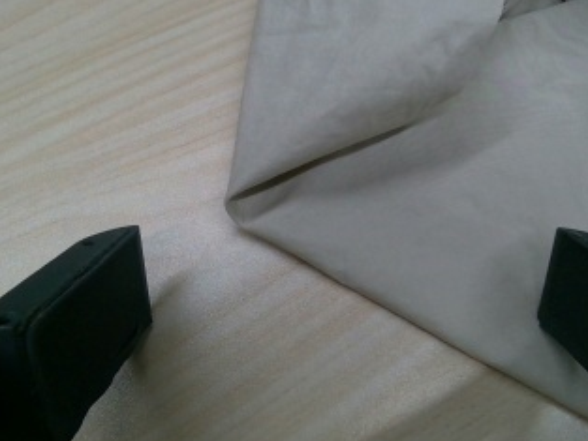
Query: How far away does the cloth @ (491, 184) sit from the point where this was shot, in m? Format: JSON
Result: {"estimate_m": 0.108}
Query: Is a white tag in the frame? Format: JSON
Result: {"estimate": false}
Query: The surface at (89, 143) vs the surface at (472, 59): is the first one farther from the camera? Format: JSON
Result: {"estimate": true}
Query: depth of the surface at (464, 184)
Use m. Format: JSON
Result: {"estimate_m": 0.108}
